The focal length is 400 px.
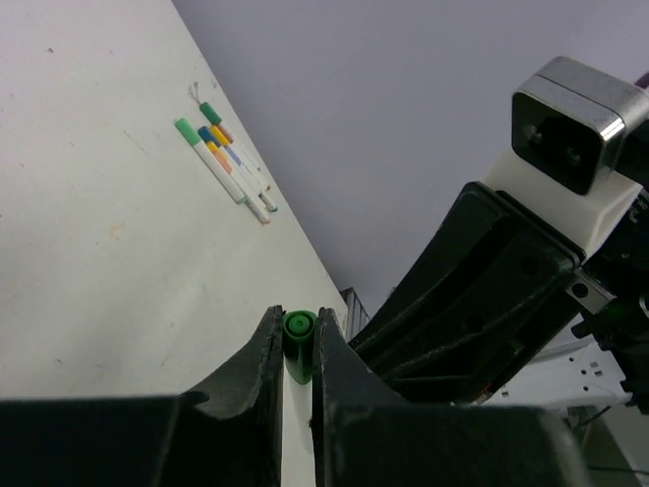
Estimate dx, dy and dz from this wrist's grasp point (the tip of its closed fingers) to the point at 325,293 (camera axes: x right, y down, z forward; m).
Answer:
(-0.002, 0.056, 0.528)

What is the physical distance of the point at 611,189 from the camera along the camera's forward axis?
15.2 centimetres

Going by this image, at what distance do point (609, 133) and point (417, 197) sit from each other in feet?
1.830

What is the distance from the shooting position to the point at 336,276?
0.778m

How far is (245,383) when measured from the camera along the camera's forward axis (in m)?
0.079

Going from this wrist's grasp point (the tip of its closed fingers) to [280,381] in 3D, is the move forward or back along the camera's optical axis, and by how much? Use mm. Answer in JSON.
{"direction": "back", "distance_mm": 68}

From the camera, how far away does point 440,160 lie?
651mm

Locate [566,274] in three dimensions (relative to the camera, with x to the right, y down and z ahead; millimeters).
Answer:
(91, 11, 152)

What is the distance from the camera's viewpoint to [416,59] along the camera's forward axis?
1.914ft

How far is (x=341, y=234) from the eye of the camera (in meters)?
0.735

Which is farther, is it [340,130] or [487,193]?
[340,130]

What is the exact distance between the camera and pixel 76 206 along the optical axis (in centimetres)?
28.2

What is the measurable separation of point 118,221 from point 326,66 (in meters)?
0.418

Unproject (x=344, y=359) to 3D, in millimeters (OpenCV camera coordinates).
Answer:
(3, 27, 93)

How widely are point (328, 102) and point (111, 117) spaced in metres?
0.355

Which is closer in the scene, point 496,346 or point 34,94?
point 496,346

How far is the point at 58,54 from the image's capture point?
1.043 ft

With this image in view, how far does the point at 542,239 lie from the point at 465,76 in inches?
19.98

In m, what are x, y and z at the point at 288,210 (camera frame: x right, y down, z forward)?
(-0.070, -0.060, 0.659)

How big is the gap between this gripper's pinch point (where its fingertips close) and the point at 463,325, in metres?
0.068

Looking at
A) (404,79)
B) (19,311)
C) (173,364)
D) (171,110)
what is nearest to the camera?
(19,311)

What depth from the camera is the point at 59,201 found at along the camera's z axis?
271 millimetres

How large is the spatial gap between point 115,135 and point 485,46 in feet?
1.656

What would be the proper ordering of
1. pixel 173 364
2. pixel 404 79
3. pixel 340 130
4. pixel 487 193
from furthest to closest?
pixel 340 130 > pixel 404 79 > pixel 173 364 > pixel 487 193

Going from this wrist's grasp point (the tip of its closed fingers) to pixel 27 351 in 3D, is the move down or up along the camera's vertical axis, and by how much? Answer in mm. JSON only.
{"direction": "down", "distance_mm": 34}

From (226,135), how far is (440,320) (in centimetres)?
43.4
